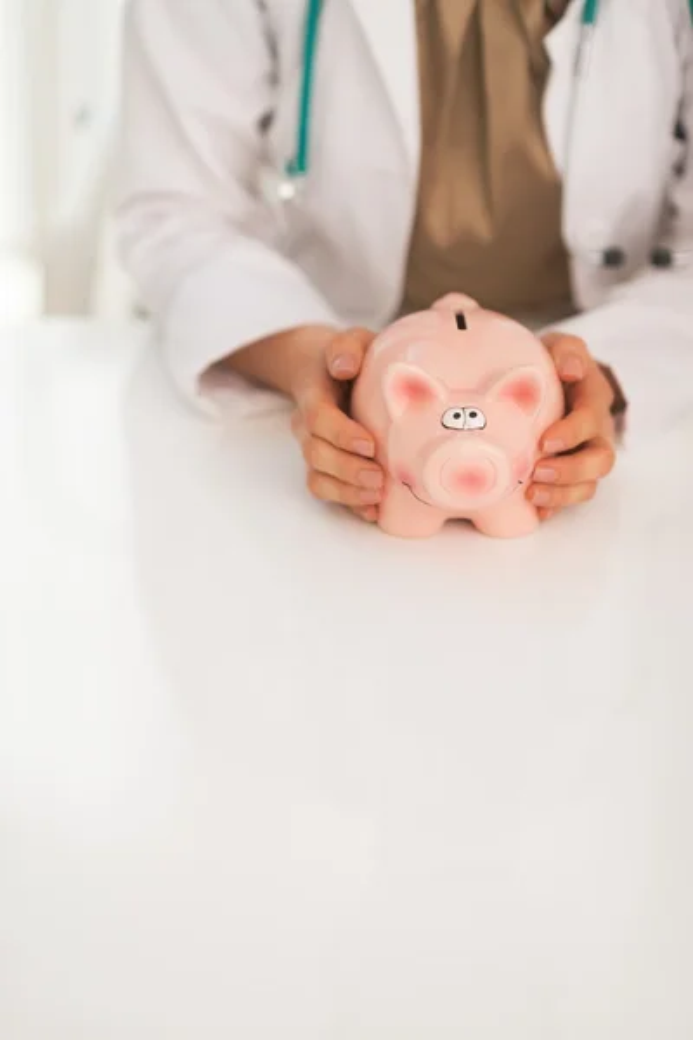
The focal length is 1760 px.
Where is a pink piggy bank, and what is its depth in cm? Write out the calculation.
Location: (458, 418)
Opposite edges: (456, 293), (458, 517)
Size in the image = √((458 - 456)² + (517 - 293)²) = 224 px
Physical size ≈ 11.5 cm
Depth = focal length · physical size / size in the image = 1760 · 11.5 / 224 = 90.4 cm
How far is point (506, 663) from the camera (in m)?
0.848
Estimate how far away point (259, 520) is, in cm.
96.5
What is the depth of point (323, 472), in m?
0.958
